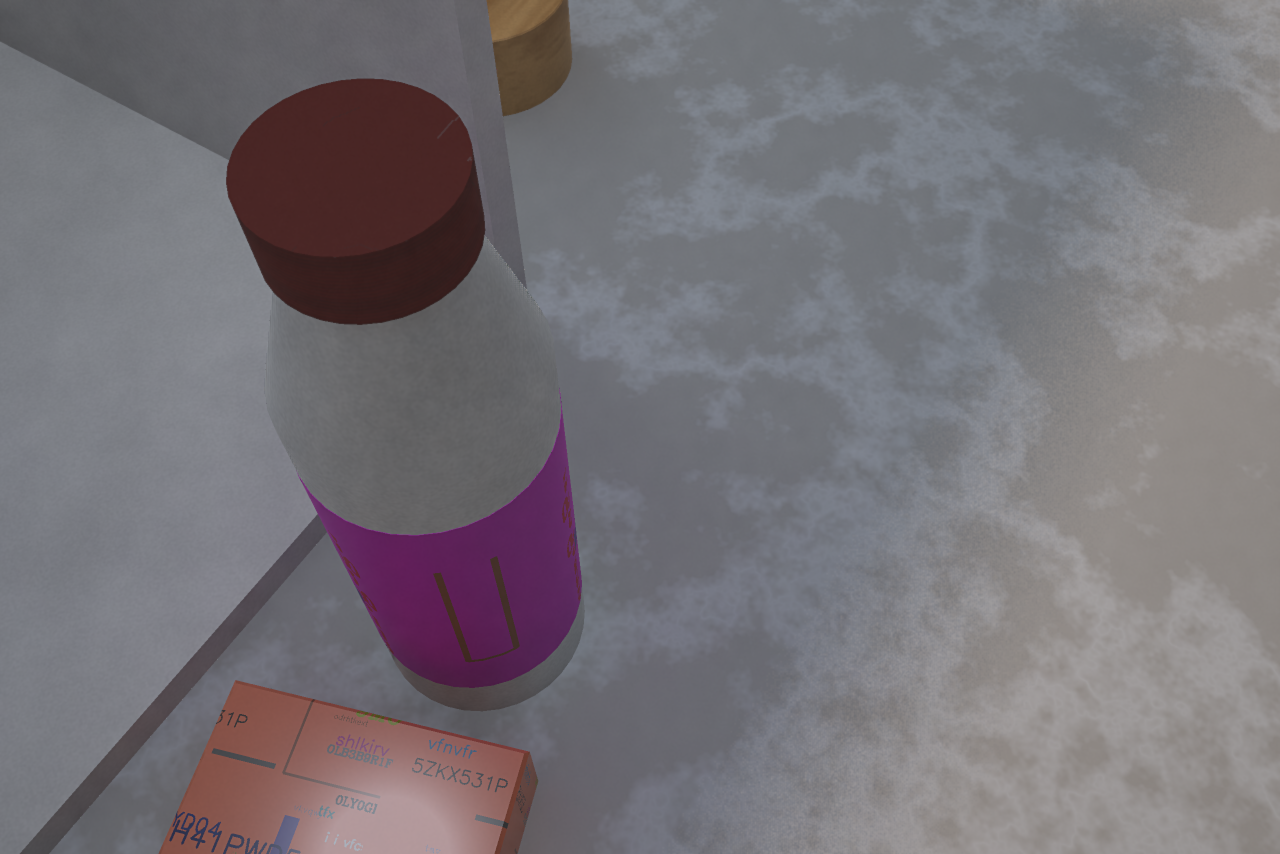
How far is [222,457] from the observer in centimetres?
27.3

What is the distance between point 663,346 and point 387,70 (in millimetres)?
97

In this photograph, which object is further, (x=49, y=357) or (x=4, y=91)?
(x=4, y=91)

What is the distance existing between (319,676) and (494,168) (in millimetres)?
119

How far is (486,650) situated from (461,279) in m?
0.095

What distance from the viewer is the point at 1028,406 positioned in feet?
0.953

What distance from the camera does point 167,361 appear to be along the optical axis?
28.8 centimetres

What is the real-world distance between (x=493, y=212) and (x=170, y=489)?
0.098 m

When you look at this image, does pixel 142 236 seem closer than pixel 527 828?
No

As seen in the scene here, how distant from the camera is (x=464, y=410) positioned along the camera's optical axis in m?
0.162

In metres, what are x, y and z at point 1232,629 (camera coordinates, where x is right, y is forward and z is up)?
(0.132, 0.259, -0.045)

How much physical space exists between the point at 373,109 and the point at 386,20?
99 mm

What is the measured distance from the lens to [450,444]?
0.538 ft

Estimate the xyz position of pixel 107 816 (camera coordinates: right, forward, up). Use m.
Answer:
(-0.109, 0.239, -0.080)

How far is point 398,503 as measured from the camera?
171 millimetres

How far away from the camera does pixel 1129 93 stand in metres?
0.350

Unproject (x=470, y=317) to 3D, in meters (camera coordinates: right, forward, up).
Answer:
(-0.023, 0.156, 0.015)

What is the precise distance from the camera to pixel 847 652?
10.10 inches

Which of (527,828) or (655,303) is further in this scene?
(655,303)

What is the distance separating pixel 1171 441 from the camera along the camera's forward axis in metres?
0.285

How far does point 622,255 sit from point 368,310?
0.179 m

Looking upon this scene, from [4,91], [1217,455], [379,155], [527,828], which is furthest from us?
[4,91]

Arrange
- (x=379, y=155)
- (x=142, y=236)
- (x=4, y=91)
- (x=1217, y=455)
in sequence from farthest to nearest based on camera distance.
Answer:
1. (x=4, y=91)
2. (x=142, y=236)
3. (x=1217, y=455)
4. (x=379, y=155)
